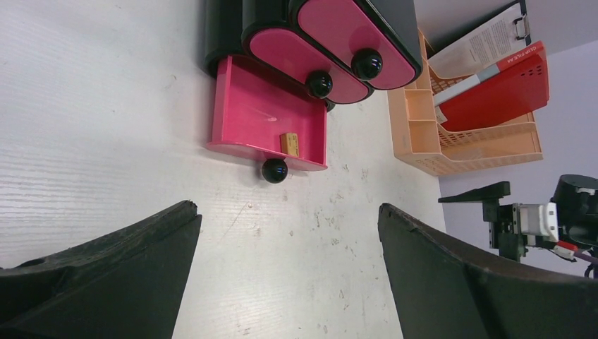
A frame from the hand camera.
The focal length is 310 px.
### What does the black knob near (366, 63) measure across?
29 mm

